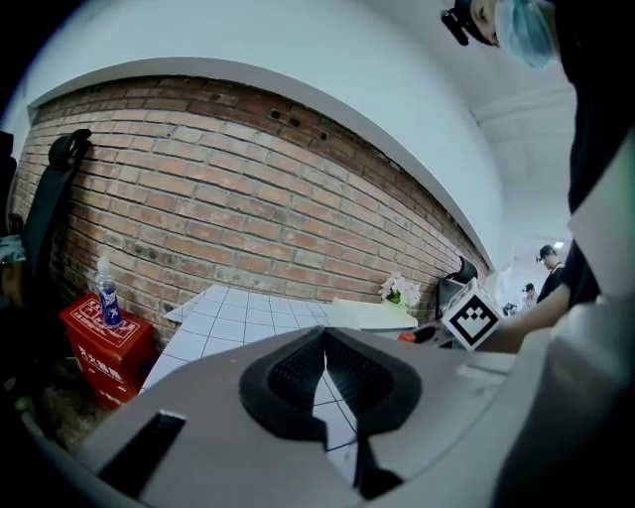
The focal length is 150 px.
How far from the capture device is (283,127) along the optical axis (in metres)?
0.43

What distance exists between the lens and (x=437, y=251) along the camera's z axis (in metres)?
0.85

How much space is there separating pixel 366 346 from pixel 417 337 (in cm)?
27.0

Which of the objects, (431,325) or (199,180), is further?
(199,180)

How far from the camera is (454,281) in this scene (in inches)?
33.36

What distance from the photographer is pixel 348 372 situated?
7.7 centimetres

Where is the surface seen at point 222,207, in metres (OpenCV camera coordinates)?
(-0.302, -0.142, 0.411)

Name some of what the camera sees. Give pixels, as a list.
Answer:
- water bottle (106, 293)

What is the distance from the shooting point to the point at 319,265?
1.828 feet

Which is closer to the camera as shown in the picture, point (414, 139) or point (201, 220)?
point (201, 220)

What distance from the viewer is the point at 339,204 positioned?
55.3 cm

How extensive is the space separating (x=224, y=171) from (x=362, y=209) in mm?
523

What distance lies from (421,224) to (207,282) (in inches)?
40.51

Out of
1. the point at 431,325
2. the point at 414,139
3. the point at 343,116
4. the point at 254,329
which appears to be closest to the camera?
the point at 431,325

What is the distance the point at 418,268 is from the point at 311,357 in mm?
913

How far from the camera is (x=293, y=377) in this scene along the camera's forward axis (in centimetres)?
6.7

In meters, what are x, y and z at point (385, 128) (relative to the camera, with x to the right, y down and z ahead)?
(0.235, -0.445, 0.417)

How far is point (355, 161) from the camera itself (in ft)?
1.80
